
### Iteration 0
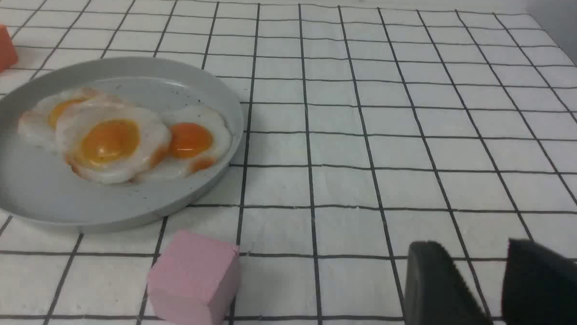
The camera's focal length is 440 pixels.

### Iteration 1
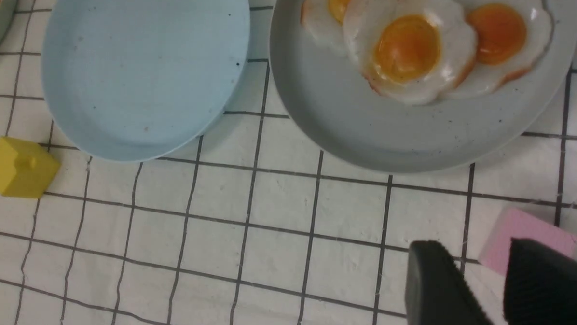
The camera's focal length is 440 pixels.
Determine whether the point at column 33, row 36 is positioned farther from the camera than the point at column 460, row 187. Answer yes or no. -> yes
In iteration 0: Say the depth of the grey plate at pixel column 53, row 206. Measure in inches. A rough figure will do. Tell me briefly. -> Somewhere near 11in.
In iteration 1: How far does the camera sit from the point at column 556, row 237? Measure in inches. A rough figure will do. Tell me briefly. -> Estimated at 9in.
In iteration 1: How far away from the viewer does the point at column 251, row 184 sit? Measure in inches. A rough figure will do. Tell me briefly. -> Depth: 12in.
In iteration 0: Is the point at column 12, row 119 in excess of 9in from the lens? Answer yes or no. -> yes
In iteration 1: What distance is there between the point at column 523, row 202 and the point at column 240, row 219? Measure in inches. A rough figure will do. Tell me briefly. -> ~7in
